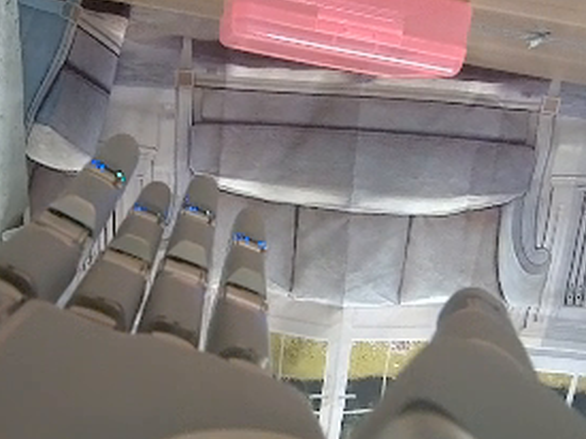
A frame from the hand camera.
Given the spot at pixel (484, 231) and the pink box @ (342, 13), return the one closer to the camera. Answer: Going with the pink box @ (342, 13).
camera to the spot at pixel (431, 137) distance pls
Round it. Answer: Estimated at 81 cm.
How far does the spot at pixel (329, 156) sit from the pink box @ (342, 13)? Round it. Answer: I get 42 cm.
